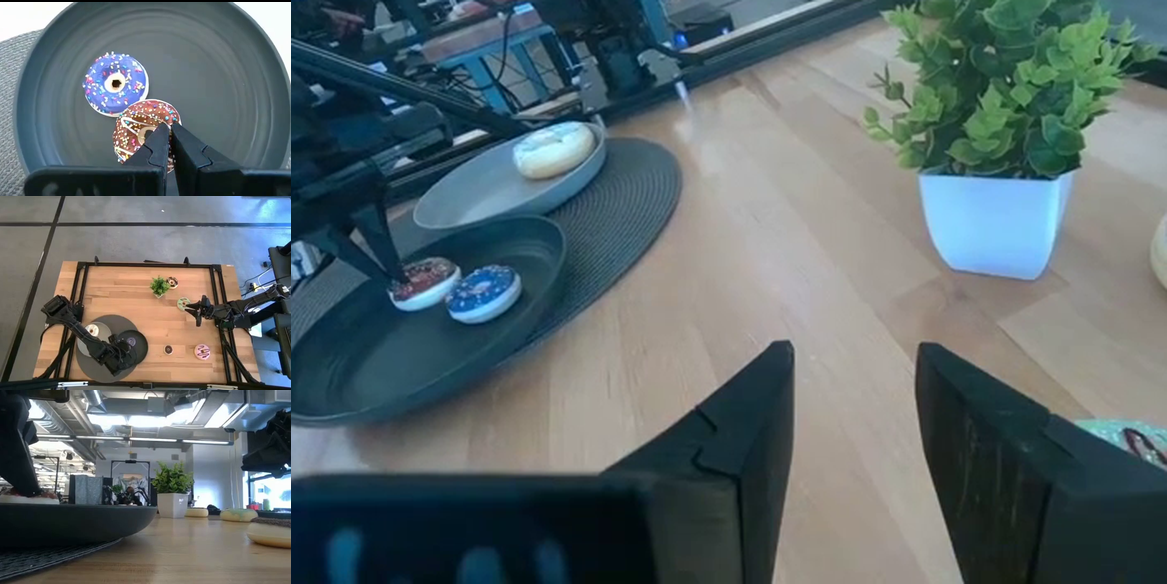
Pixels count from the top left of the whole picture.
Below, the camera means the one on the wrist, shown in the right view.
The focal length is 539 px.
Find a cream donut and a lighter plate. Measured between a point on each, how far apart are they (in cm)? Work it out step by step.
Cream donut: pixel (552, 149), depth ≈ 52.7 cm
Lighter plate: pixel (471, 197), depth ≈ 53.8 cm
Difference in the image plane ≈ 9.9 cm
Depth difference = 53.8 - 52.7 = 1.1 cm
Distance = sqrt(difference in the image plane^2 + depth difference^2) = sqrt(9.9^2 + 1.1^2) = 10.0 cm
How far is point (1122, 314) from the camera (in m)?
0.251
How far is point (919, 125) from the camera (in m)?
0.241
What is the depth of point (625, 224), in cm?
43.1
